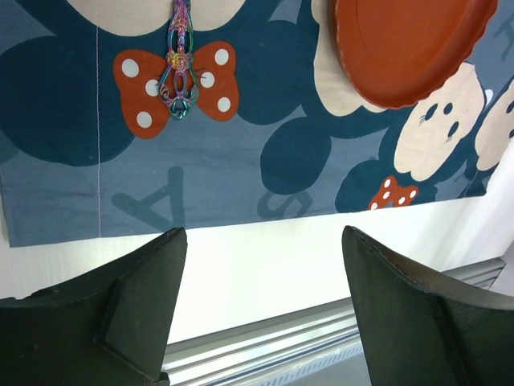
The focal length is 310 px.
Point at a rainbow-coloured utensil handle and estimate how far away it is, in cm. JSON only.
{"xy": [179, 56], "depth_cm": 18.6}
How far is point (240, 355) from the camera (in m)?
0.38
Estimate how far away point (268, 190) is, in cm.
27.3
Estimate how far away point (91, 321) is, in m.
0.07
